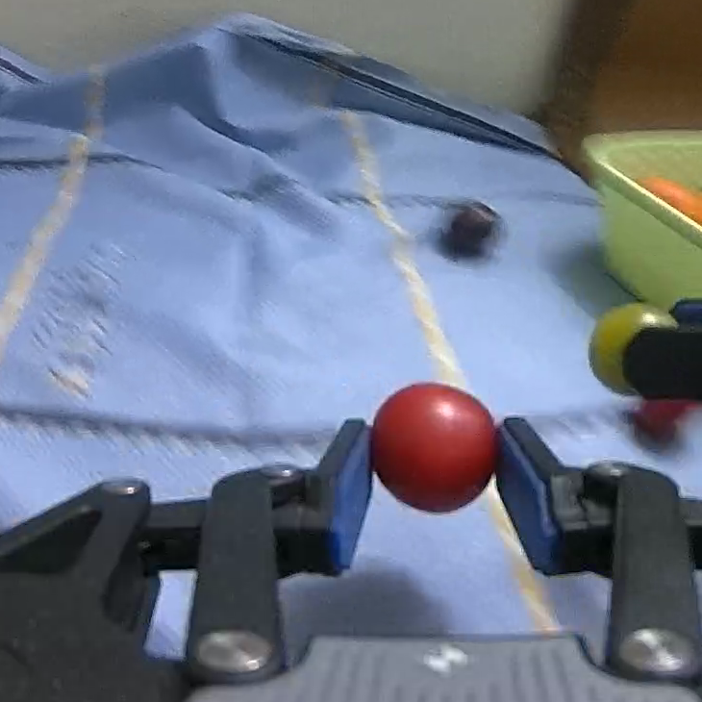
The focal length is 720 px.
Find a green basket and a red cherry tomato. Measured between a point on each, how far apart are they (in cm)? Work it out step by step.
Green basket: pixel (659, 254), depth ≈ 28.3 cm
Red cherry tomato: pixel (435, 436), depth ≈ 13.5 cm
Offset in the image plane ≈ 9.7 cm
Depth offset = 28.3 - 13.5 = 14.8 cm
Total distance = √(offset in the image plane² + depth offset²) = √(9.7² + 14.8²) = 17.7 cm
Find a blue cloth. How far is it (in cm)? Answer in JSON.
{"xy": [215, 306], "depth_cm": 24.1}
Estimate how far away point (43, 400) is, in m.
0.184
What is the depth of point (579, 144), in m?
0.462
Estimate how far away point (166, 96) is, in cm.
35.2
